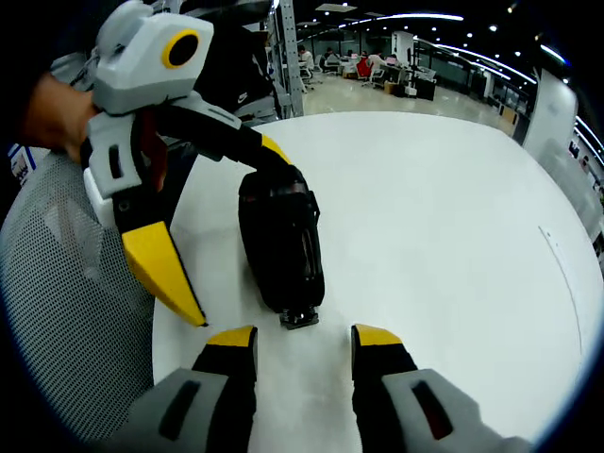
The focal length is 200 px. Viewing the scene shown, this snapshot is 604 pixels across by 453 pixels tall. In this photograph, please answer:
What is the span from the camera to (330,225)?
0.663 feet

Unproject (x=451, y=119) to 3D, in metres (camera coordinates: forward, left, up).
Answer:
(0.444, -0.487, 0.382)

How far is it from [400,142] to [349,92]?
4.002 metres

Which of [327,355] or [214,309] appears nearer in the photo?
[327,355]

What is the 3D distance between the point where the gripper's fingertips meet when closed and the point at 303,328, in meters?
0.020

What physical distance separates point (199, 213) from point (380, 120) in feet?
1.387

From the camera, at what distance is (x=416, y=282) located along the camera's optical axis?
153mm

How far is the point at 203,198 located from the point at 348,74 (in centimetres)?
569.0

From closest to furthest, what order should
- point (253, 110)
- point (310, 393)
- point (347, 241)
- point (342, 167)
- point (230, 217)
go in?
point (310, 393)
point (347, 241)
point (230, 217)
point (342, 167)
point (253, 110)

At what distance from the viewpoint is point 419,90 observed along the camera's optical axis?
290.8cm

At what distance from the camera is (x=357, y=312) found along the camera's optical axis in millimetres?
145

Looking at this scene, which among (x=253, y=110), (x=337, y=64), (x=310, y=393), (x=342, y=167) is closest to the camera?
(x=310, y=393)

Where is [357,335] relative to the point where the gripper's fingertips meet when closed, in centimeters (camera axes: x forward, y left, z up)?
(-2.9, -2.4, 0.7)

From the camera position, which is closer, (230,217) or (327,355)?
(327,355)

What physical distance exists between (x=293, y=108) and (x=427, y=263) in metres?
0.888

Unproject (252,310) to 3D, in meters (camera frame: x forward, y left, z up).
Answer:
(0.153, 0.043, -0.064)

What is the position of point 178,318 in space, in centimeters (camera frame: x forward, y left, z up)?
(14.9, 11.9, -8.0)

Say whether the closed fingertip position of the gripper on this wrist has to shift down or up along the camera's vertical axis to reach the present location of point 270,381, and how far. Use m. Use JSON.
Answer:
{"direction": "down", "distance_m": 0.046}

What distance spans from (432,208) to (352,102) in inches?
132.13

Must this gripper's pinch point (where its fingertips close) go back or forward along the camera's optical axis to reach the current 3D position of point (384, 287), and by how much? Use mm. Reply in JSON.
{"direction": "forward", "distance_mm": 30}

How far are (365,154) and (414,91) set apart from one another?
172.73 inches

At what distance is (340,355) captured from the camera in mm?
126

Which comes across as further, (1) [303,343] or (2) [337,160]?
(2) [337,160]

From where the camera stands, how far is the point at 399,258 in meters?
0.171

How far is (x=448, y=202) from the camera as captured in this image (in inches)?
8.24

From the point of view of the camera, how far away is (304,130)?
359mm

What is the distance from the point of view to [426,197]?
0.217m
